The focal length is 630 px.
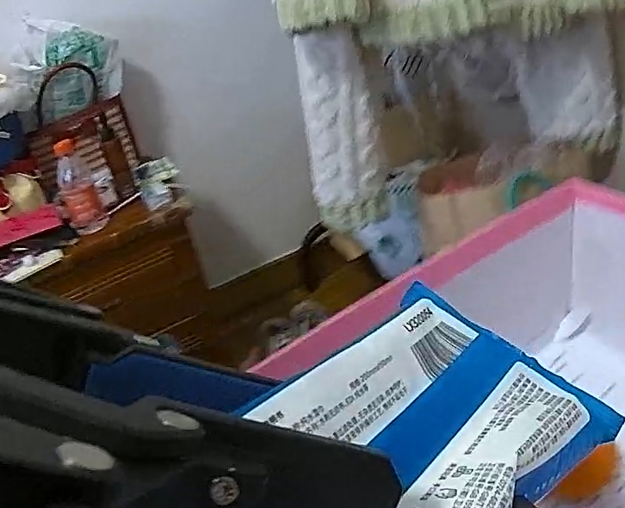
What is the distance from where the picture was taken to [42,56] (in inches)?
45.46

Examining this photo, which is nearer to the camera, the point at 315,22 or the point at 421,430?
the point at 421,430

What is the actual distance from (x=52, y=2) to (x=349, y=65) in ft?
2.348

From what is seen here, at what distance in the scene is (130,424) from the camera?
3.37 inches

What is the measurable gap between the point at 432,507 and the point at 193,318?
1.121m

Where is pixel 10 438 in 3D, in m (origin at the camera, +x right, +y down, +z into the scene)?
(-0.038, 0.021, 0.070)

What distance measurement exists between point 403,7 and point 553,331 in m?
0.618

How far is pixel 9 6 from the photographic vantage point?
3.838 ft

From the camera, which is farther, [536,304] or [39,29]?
[39,29]

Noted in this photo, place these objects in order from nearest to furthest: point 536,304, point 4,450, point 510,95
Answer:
point 4,450 → point 536,304 → point 510,95

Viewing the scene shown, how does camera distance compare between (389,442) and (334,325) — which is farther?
(334,325)

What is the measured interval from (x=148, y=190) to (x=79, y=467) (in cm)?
113.5

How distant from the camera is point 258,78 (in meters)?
1.481

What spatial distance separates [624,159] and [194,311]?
2.902 feet

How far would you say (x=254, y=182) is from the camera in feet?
5.167

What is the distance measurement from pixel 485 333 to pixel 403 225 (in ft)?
3.690

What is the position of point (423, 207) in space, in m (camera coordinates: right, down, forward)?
(0.193, -0.085, 1.122)

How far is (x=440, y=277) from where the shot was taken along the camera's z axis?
0.991 ft

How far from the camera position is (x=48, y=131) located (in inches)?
46.99

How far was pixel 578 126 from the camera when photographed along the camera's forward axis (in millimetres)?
1106

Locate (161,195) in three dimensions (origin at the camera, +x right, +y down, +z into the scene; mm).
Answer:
(-271, -109, 1130)

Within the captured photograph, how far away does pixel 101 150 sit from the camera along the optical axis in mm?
1135

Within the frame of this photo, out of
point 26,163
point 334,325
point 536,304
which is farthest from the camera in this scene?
point 26,163
